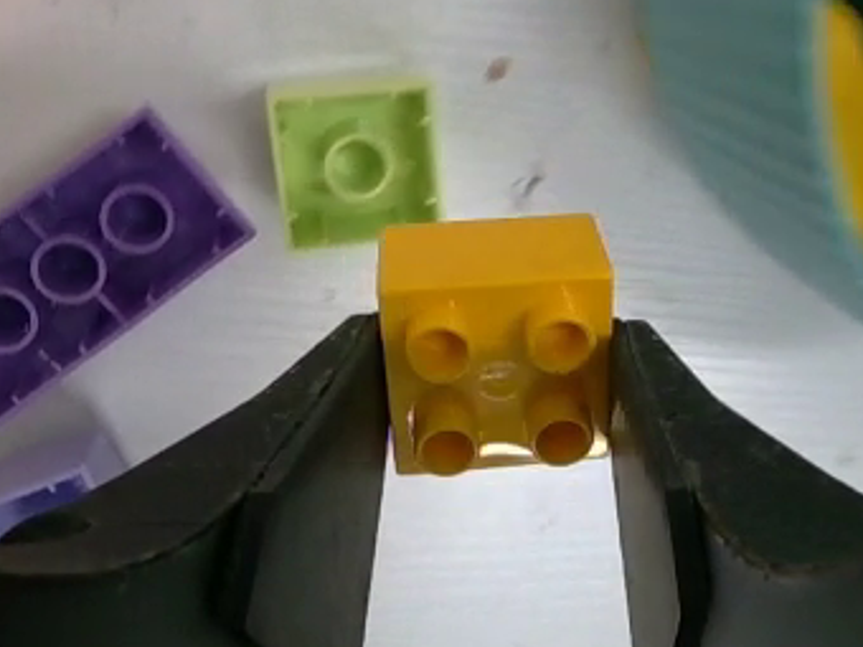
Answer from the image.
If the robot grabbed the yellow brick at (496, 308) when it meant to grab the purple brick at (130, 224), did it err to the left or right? right
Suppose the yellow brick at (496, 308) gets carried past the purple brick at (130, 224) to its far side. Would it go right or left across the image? left
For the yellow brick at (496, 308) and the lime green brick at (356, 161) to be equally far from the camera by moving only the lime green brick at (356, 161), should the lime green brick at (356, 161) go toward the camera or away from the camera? toward the camera
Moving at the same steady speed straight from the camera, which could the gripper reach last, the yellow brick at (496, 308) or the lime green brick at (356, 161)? the lime green brick
